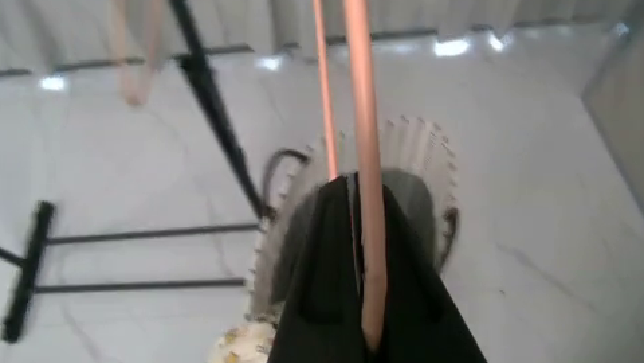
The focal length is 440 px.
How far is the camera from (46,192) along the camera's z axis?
1326 mm

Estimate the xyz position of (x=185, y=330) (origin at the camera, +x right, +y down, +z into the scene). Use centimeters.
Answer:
(-35.6, 38.7, 111.0)

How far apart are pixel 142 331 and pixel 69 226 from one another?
0.41 meters

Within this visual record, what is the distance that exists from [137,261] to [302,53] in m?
0.86

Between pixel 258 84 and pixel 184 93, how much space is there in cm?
25.4

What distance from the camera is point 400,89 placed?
1.46 meters

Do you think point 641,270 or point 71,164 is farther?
point 71,164

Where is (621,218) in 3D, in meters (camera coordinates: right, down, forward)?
(0.838, 0.104, 1.212)

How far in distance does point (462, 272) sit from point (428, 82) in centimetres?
65.0

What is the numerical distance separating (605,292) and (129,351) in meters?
1.24

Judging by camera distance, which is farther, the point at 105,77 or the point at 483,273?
the point at 105,77

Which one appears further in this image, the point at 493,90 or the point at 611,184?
the point at 493,90

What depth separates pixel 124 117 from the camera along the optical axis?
1448 mm

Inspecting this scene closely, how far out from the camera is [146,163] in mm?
1363

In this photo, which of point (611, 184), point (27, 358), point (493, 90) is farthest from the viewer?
point (493, 90)

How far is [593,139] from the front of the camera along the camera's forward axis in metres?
1.35

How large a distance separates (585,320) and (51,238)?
1485 mm

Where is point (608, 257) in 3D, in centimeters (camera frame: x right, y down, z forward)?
(77.0, 20.4, 116.1)

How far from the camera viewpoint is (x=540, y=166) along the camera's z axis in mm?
1304

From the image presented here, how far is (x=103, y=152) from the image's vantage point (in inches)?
54.65

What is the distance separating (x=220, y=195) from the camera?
4.263 feet

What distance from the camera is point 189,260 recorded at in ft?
3.95

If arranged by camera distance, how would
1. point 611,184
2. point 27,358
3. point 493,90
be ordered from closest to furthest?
point 27,358 → point 611,184 → point 493,90
